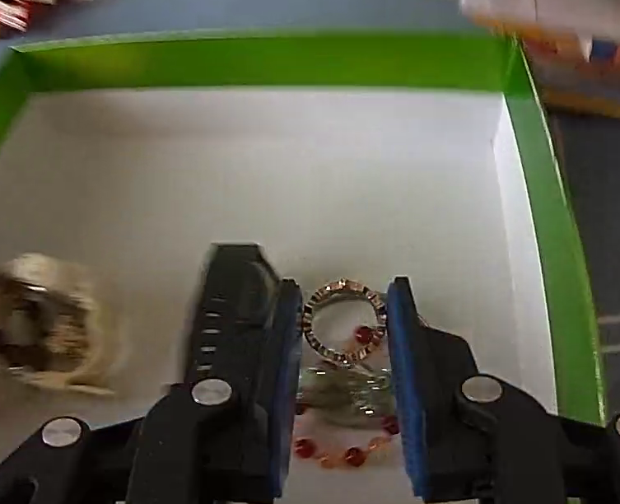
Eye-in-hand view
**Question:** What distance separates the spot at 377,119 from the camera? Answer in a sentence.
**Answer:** The distance between the lens and the spot at 377,119 is 25.1 cm.

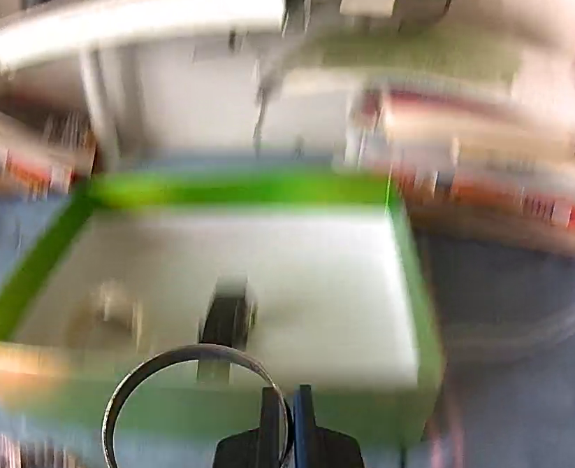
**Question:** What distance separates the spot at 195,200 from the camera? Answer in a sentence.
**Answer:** The distance between the lens and the spot at 195,200 is 36.6 cm.

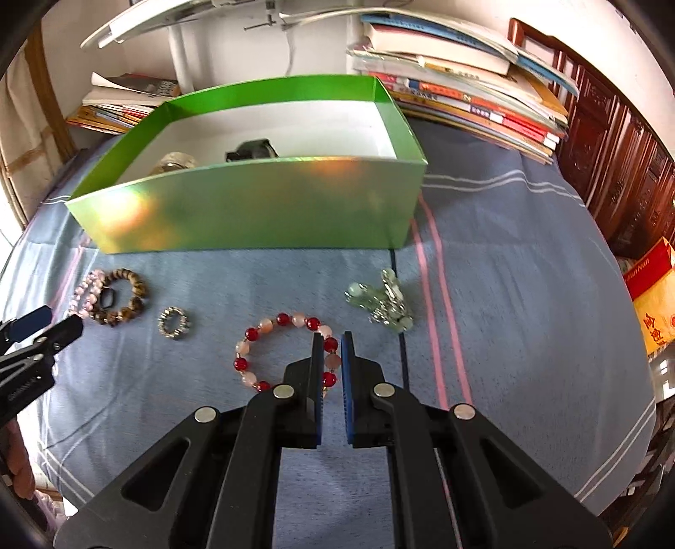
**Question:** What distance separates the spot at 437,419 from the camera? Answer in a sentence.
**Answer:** The distance between the lens and the spot at 437,419 is 6.8 cm.

